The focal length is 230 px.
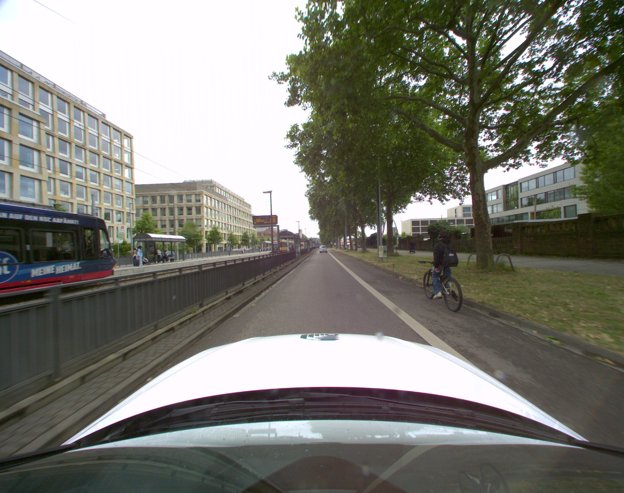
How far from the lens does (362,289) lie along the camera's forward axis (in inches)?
308

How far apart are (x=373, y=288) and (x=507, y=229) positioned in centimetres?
2013

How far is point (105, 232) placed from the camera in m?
11.7

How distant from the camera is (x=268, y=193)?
1416 centimetres

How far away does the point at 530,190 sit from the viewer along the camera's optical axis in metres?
55.3

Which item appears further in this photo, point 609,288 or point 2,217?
point 2,217

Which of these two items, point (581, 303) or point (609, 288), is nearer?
point (581, 303)

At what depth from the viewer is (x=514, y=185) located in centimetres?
5986

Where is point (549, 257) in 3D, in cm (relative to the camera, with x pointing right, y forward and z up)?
(1455, 1461, -75)

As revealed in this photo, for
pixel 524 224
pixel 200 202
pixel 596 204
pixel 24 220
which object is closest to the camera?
pixel 24 220

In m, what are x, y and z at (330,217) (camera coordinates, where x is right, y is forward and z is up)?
(3.39, 56.45, 6.55)

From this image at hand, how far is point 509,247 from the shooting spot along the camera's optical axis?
19.2 metres

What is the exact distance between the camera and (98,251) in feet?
37.0

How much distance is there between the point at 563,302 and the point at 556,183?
64.7 meters

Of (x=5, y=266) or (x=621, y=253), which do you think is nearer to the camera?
(x=5, y=266)

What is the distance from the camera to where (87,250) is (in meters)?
10.4

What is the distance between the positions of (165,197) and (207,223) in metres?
14.2

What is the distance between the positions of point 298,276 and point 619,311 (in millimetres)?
10257

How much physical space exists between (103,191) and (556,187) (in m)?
96.1

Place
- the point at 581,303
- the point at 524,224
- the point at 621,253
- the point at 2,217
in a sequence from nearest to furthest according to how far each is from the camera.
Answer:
1. the point at 581,303
2. the point at 2,217
3. the point at 621,253
4. the point at 524,224

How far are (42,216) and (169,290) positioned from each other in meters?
9.31

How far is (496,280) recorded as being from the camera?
791 cm

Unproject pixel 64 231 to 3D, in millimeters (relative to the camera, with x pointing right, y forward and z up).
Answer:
(-10355, 9593, 567)
